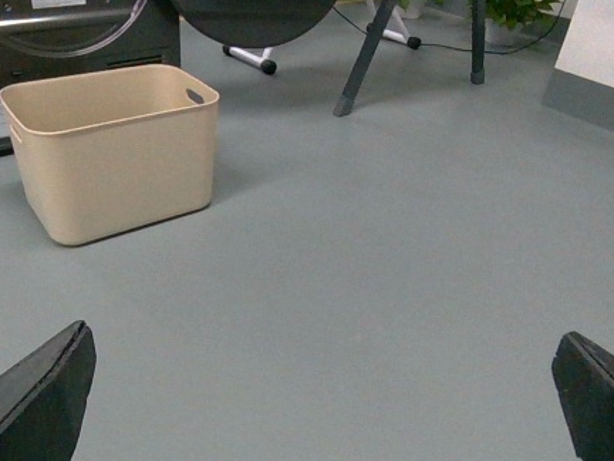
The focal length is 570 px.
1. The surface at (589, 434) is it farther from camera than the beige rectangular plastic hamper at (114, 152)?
No
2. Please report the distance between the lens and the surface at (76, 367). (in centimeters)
9.0 cm
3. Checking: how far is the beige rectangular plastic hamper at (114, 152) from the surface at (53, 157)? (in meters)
0.104 m
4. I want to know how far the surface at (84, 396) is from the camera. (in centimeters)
9.6 cm
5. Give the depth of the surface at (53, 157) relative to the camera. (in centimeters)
94.0 cm
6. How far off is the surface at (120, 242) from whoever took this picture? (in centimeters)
107.3 cm
